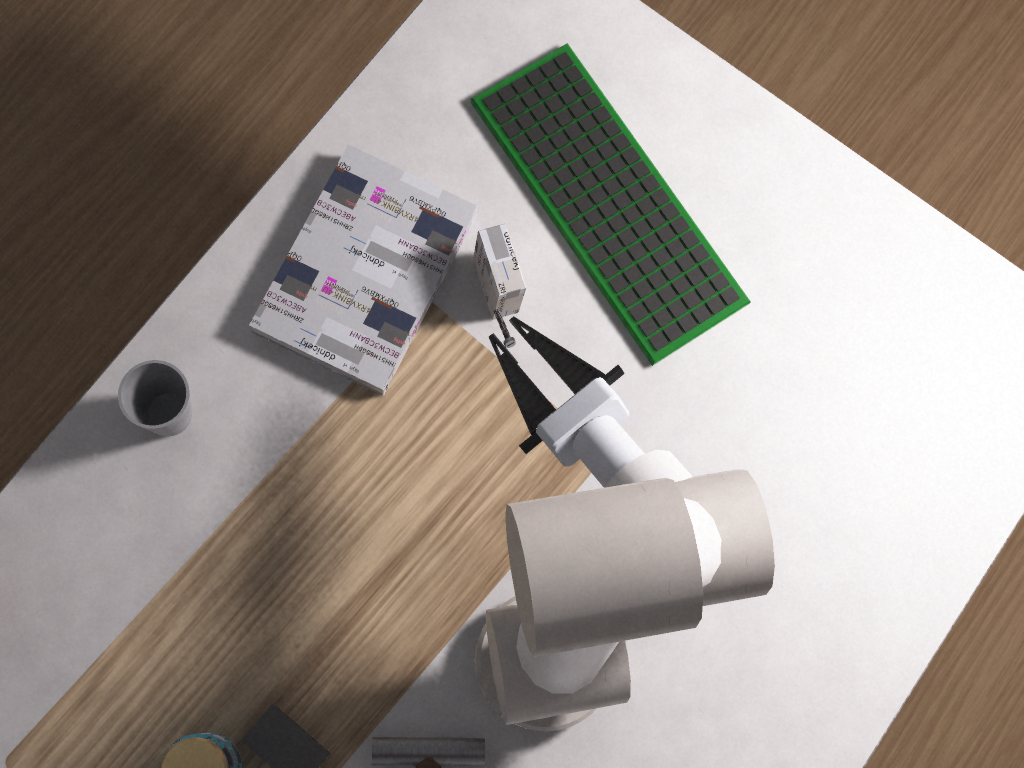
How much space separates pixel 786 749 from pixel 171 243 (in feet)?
4.448

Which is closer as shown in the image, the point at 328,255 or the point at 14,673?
the point at 14,673

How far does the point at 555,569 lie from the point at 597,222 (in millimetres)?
663

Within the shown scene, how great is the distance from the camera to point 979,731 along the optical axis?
85.86 inches

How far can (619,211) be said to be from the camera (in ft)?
4.871

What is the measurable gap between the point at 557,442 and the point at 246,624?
15.87 inches

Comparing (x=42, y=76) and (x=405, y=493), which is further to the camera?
(x=42, y=76)

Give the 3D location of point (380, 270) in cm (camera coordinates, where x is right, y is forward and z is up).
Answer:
(-13.8, 143.0, 11.9)

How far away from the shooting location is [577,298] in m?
1.472

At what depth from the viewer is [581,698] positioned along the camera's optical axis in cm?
122.4

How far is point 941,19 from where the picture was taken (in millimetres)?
2474

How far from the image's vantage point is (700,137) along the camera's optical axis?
1528mm

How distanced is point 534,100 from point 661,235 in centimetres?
20.6

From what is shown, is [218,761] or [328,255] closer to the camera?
[218,761]

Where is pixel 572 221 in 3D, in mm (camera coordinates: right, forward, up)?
(66, 1477, 176)

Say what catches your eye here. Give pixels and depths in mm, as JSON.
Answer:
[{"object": "keyboard", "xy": [610, 203], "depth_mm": 1483}, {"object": "hammer", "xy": [428, 751], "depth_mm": 1324}]

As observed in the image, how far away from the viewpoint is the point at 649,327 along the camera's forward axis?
1.454 meters

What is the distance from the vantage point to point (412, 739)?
1.332 meters
